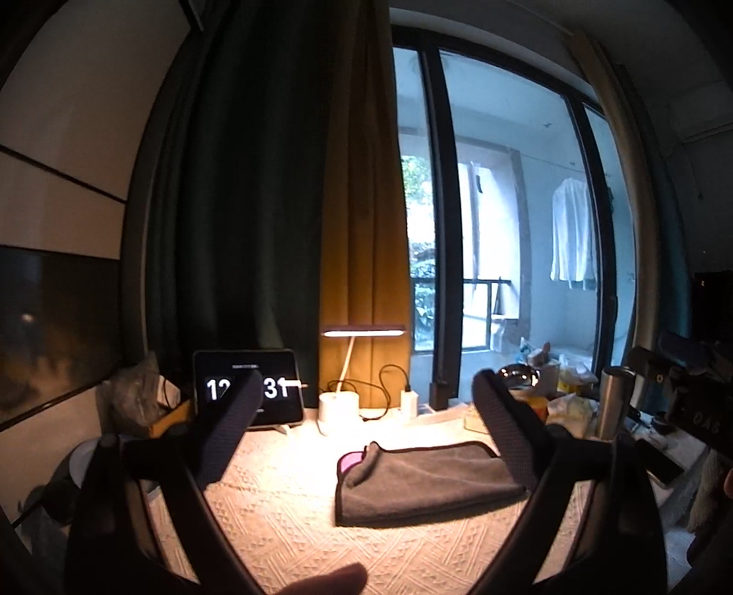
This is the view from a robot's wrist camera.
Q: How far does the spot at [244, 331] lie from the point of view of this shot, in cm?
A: Somewhere near 62.3 centimeters.
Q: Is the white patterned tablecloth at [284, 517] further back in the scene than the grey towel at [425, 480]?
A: No
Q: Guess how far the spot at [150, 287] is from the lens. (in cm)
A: Roughly 52.3 centimeters from the viewpoint.
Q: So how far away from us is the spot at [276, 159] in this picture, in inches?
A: Around 22.7 inches.
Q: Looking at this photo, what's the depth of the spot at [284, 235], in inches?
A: 24.6 inches.
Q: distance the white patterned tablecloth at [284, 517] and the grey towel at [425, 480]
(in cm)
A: Roughly 22.7 centimeters in a straight line.
